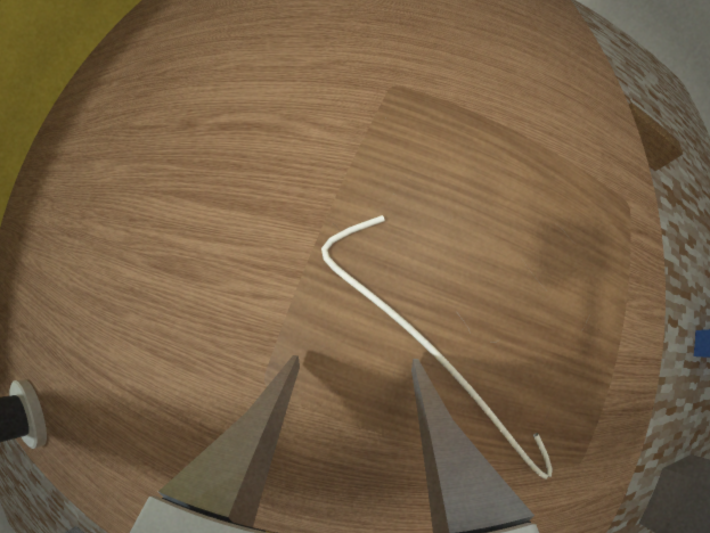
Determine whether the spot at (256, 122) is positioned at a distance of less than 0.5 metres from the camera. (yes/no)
yes

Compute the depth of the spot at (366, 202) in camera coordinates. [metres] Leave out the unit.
0.201

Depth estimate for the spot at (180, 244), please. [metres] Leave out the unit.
0.197

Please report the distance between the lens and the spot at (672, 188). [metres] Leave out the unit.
1.182

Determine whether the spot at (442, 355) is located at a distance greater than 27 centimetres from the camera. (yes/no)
no

